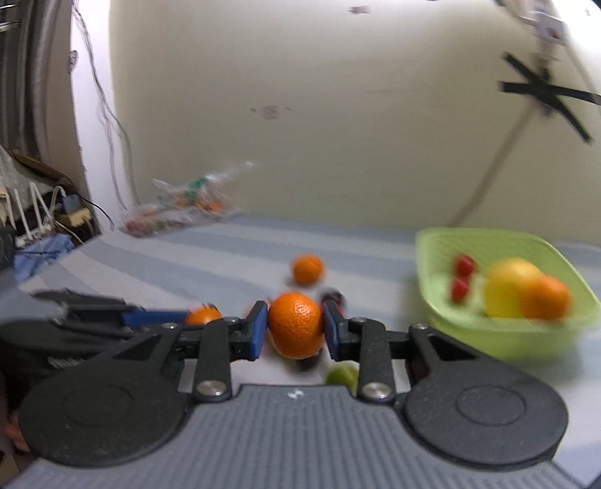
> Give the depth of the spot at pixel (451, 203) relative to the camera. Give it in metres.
Around 0.422 metres.
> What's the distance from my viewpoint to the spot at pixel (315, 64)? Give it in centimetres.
Around 42.6 centimetres.
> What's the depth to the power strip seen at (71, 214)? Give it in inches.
Around 24.4 inches.
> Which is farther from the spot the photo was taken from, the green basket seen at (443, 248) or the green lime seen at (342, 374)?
The green basket.
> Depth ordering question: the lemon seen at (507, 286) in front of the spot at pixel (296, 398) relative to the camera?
No.
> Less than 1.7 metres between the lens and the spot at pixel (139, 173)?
Yes.
